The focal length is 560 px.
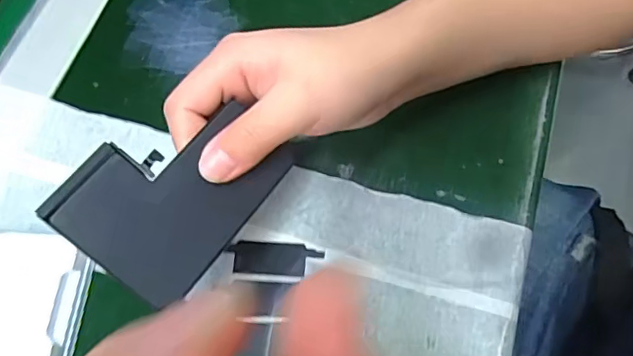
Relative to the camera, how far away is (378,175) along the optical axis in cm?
31.7

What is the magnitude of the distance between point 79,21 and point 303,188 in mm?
196

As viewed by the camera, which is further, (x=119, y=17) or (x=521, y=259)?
(x=119, y=17)

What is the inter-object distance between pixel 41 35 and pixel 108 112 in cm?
8.2

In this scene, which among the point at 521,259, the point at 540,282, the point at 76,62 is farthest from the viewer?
the point at 540,282

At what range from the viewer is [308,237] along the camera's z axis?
1.001 feet

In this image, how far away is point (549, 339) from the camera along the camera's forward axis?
19.17 inches

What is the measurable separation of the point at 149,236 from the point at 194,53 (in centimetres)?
16.8

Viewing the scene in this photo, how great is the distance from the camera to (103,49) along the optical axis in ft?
1.201

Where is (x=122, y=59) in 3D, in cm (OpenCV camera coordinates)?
(-12.6, -7.7, 36.2)

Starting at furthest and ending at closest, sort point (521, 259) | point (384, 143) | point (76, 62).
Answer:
point (76, 62) > point (384, 143) > point (521, 259)

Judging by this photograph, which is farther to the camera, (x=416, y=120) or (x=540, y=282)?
(x=540, y=282)

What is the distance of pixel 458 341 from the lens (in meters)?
0.277

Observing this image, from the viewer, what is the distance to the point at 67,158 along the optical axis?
33.3cm

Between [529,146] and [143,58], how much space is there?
0.806 ft

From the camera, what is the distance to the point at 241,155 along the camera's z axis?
232 millimetres

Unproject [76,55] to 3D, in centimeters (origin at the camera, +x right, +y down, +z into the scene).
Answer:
(-15.7, -8.0, 36.4)

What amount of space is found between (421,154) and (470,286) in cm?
8.0

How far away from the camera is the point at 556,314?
49.5 centimetres

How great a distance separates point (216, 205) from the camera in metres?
0.239

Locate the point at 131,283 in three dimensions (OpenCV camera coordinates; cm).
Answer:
(-7.5, 4.3, 22.4)
